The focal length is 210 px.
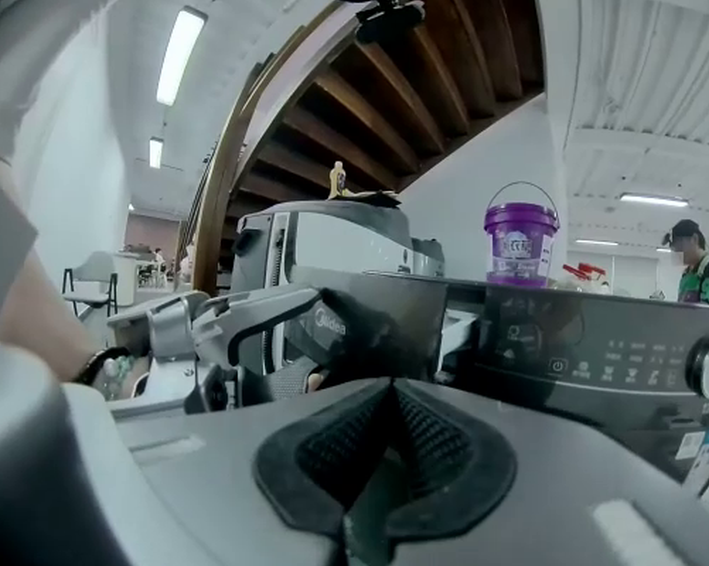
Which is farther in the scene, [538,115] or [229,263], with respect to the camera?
[229,263]

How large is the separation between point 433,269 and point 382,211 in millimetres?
742

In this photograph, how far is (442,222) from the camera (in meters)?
1.59

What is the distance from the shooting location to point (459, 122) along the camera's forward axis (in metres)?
1.26

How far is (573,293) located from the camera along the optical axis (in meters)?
0.14

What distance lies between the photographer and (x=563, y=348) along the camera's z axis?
14.6 cm

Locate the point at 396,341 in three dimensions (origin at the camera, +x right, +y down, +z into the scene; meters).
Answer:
(0.027, 0.039, 0.136)

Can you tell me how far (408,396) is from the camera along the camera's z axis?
9.2 cm

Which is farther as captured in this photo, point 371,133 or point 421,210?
point 421,210

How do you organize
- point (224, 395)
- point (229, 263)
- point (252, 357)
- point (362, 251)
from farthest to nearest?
point (229, 263), point (252, 357), point (362, 251), point (224, 395)

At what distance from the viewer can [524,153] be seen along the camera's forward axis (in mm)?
1146

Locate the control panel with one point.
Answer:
(600, 344)

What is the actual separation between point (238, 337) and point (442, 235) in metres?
1.69

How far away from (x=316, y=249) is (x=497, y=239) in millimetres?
468

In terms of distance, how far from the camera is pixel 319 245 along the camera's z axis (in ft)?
2.00

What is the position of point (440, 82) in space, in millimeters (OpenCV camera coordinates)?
(483, -1246, 941)

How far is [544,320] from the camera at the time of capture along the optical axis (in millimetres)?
161

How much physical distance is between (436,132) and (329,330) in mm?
1801
